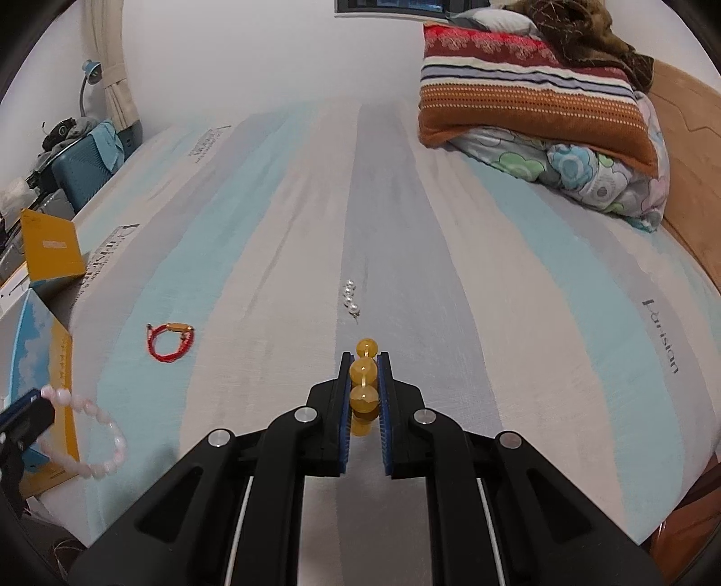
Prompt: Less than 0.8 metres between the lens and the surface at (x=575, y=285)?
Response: Yes.

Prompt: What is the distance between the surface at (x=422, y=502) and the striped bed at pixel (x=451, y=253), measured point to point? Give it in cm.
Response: 30.6 centimetres.

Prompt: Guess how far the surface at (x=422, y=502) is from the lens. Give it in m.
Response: 0.170 metres.

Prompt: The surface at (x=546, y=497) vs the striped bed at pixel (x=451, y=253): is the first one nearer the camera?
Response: Yes.

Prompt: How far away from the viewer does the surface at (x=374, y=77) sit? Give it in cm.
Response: 82.4 centimetres.

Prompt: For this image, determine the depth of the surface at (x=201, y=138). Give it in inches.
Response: 29.7 inches.

